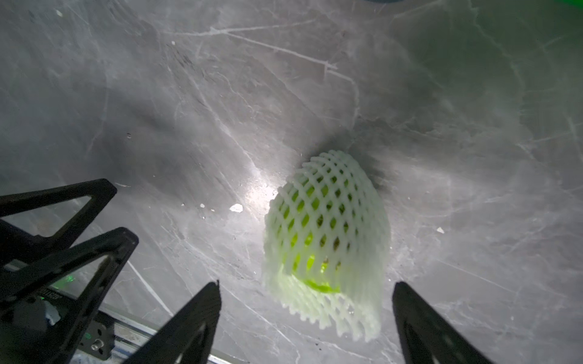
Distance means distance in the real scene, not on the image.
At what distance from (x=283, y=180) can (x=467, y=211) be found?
0.492ft

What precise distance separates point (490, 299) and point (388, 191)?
13.0 cm

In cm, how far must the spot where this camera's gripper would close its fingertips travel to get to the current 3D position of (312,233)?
2.6

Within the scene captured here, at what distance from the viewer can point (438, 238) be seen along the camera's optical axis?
17.2 cm

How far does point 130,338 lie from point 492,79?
48.3 centimetres

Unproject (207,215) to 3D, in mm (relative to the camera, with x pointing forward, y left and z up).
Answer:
(207, 95, -36)

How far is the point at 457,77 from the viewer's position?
0.14m

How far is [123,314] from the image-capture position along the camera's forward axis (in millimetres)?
277

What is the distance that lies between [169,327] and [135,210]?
0.653ft

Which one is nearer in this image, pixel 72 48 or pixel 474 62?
pixel 474 62

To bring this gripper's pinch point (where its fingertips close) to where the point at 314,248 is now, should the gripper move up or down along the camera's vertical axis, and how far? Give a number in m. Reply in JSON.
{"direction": "up", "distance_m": 0.019}

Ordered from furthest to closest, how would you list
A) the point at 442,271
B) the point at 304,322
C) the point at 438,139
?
the point at 304,322 > the point at 442,271 > the point at 438,139

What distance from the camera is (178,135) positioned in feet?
0.62

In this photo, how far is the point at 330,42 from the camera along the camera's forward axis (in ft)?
0.48

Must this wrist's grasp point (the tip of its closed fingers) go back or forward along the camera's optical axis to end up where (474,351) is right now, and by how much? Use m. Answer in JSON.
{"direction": "back", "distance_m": 0.035}

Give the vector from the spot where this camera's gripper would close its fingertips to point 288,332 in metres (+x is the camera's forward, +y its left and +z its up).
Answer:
(0.136, 0.015, -0.114)

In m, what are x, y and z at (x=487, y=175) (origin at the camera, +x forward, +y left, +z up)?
(0.152, -0.139, 0.001)

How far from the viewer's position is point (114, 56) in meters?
0.18

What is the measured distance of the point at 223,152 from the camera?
7.28 inches

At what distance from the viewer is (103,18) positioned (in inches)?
6.75

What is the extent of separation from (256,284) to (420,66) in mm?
236

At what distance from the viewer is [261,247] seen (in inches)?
8.11

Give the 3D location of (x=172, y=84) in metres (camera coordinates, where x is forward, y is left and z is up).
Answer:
(0.176, 0.111, 0.075)

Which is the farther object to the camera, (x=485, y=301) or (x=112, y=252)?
(x=485, y=301)

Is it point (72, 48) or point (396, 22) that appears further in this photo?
point (72, 48)

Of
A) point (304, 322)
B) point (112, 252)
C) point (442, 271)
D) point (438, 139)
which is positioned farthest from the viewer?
point (304, 322)

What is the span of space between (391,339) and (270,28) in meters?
0.29
